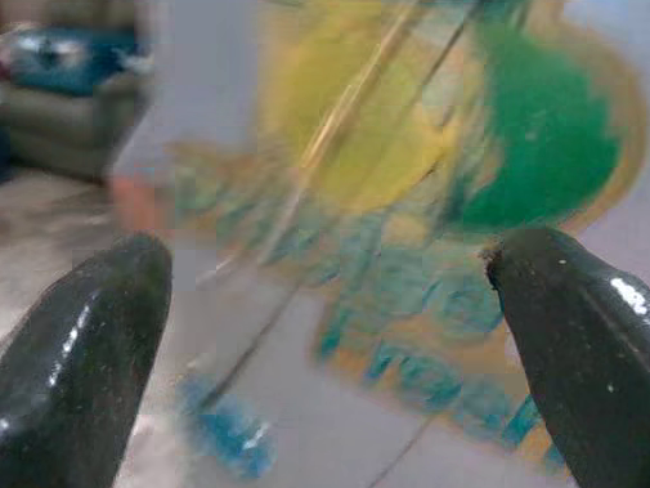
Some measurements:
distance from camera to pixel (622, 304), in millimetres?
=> 70 millimetres
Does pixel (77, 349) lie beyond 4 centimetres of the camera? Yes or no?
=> yes
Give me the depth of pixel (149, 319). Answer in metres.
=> 0.084 metres
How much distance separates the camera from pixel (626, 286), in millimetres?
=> 73 millimetres
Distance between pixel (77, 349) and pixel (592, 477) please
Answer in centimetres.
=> 7.1 centimetres
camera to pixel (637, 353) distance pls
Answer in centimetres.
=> 6.5 centimetres
